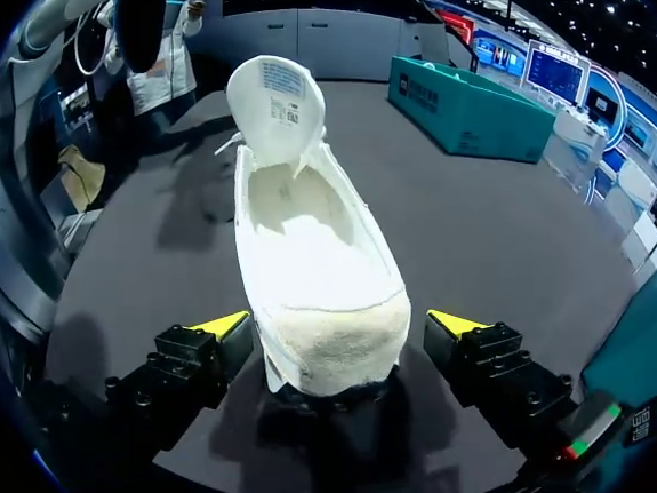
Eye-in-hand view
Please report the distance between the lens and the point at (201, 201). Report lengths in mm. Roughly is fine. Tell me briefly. Estimated at 280 millimeters.
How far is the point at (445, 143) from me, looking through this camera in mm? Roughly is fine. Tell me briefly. About 383 millimeters.
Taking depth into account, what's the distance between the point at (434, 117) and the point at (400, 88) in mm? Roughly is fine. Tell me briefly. They're about 194 millimeters apart.
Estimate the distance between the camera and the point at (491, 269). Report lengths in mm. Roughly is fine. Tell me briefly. Around 216 millimeters.
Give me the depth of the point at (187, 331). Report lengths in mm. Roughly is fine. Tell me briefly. Roughly 74 millimeters from the viewpoint.
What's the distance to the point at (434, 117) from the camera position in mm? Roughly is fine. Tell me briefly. Close to 395 millimeters.
